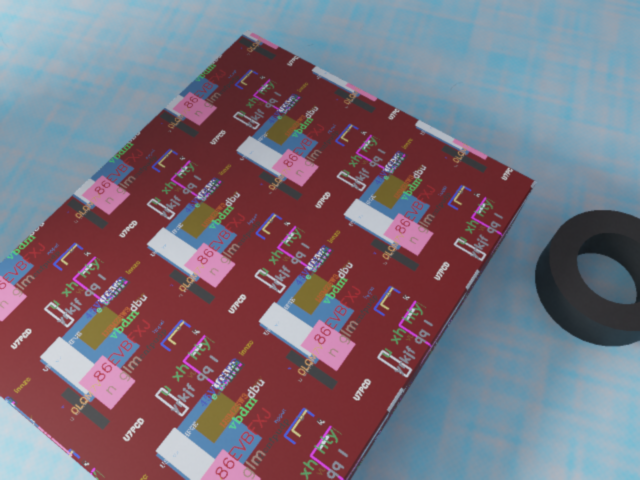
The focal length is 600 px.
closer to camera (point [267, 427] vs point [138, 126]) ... point [267, 427]
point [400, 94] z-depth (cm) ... 31.2
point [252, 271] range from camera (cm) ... 21.7
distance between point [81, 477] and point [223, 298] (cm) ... 8.8
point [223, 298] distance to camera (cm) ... 21.2
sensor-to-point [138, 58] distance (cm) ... 32.4
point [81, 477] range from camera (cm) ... 22.5
